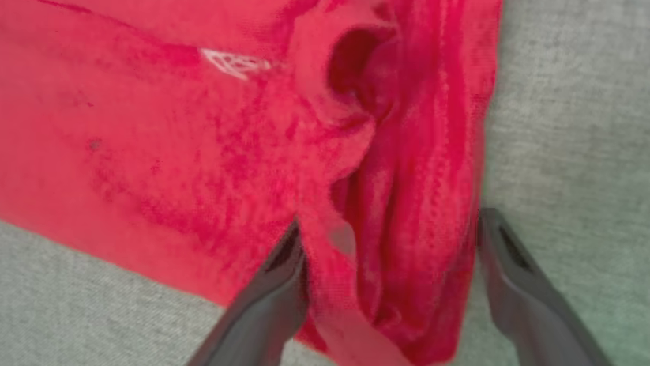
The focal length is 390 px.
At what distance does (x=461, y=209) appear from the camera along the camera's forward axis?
0.287 ft

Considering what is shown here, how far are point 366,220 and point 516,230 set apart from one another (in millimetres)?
37

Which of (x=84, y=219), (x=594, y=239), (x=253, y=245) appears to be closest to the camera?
(x=594, y=239)

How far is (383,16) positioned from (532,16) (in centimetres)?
3.6

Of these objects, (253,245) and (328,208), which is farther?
(253,245)

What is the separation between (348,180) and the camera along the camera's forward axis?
0.10 m

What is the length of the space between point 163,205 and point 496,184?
0.09 metres

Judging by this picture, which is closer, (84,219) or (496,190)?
(496,190)

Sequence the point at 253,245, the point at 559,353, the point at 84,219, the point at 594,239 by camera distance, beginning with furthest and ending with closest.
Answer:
the point at 84,219
the point at 253,245
the point at 594,239
the point at 559,353

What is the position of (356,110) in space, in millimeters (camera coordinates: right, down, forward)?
(7, -17, 89)

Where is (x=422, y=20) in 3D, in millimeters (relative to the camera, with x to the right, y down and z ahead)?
(24, -40, 94)

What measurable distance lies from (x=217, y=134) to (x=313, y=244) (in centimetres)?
4.5

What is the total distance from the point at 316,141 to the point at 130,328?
3.41 inches

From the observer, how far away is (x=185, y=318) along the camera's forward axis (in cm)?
12.0

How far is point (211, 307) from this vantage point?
0.12m

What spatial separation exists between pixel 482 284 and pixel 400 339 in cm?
2.5

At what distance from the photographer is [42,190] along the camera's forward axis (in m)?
0.14

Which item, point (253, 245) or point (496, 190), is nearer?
point (496, 190)

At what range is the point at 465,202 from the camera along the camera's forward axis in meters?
0.09

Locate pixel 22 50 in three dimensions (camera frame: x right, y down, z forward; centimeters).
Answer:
(-9.6, -4.2, 13.8)

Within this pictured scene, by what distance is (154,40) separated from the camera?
0.394 ft

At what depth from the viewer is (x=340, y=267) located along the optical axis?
0.09 m

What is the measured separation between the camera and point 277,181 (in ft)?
0.35
